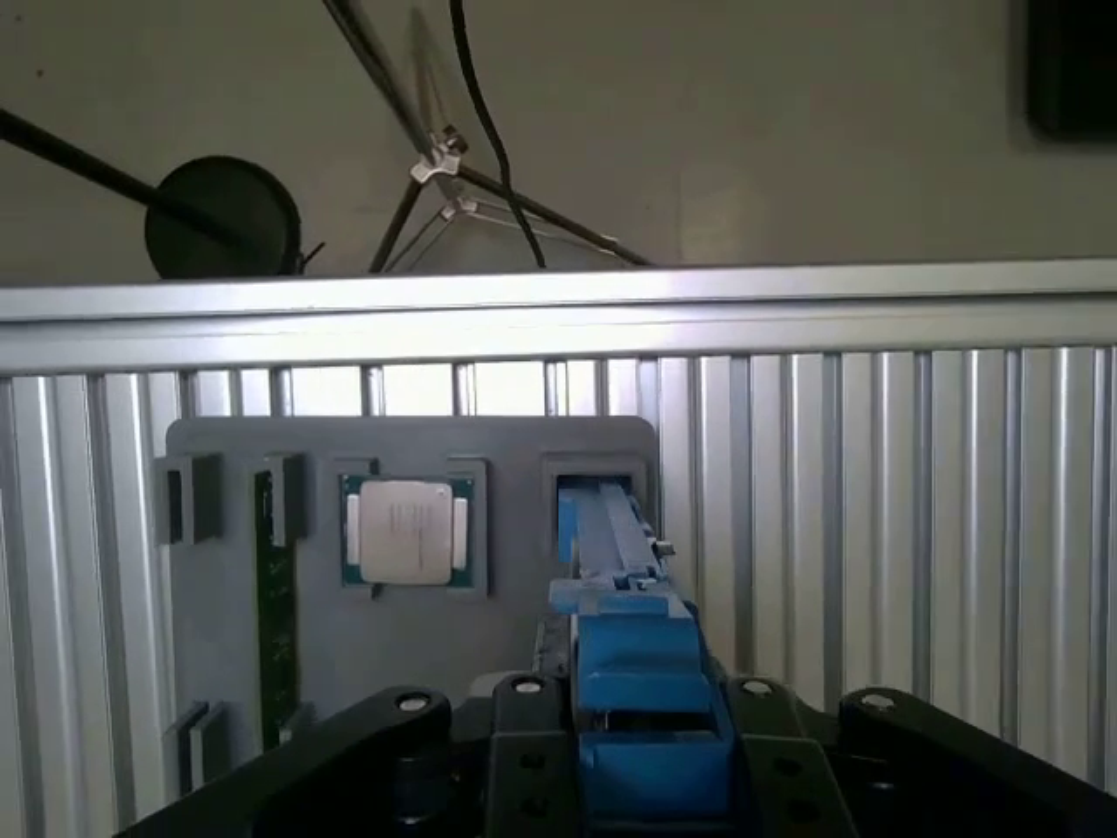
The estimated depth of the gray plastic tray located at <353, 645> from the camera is 28.9cm.
